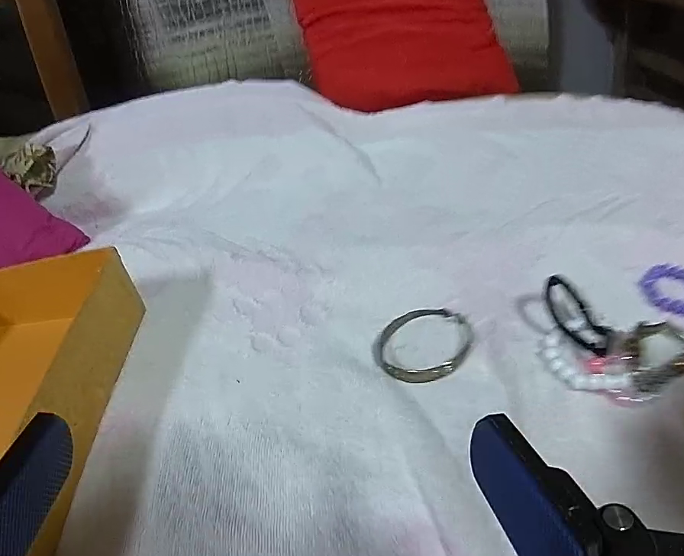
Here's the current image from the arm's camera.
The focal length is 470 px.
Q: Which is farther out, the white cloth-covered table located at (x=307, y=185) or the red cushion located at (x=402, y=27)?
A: red cushion
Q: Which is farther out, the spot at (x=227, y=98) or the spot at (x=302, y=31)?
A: spot at (x=302, y=31)
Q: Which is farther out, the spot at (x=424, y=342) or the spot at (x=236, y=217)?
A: spot at (x=236, y=217)
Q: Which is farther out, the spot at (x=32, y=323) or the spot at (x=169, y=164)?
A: spot at (x=169, y=164)
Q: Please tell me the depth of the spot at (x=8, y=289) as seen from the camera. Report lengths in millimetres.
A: 335
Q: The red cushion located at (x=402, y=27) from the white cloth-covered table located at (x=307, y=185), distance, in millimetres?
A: 512
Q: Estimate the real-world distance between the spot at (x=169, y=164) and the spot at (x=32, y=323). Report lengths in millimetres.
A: 296
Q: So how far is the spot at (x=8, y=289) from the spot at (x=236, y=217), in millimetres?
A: 238
